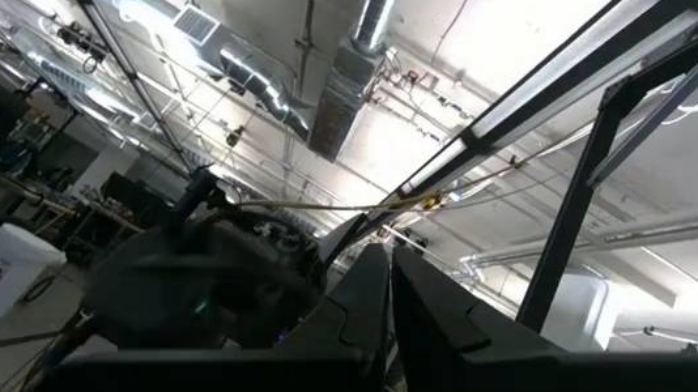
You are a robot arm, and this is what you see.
From the spot at pixel column 143, row 94, how far is the spot at pixel column 438, row 165? The actual distance between the spot at pixel column 143, row 94 and the spot at pixel column 438, row 165 is close to 4.04 m.
How far off is the spot at pixel column 530, row 288 from the spot at pixel column 591, row 301? As the crow flies, the spot at pixel column 591, row 301 to the spot at pixel column 530, row 288 is 3.64 m.
Depth estimate for the spot at pixel column 591, row 301, please. The spot at pixel column 591, row 301 has a depth from the camera of 3.77 m.
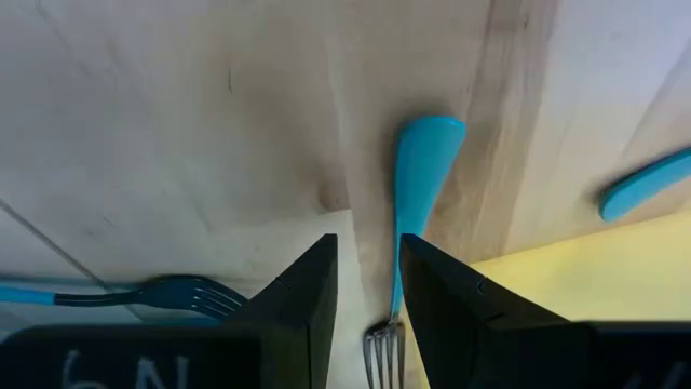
From the spot at pixel column 191, row 242, how far is the spot at pixel column 664, row 240? The actual distance between the spot at pixel column 191, row 242 and the spot at pixel column 664, row 240 is close to 0.18 m.
How far off is the spot at pixel column 461, row 159 from the spot at pixel column 528, row 21? As the crow flies, the spot at pixel column 528, row 21 to the spot at pixel column 461, row 159 is 0.04 m.
Depth estimate for the spot at pixel column 528, row 21, please. The spot at pixel column 528, row 21 has a depth from the camera of 0.08 m.
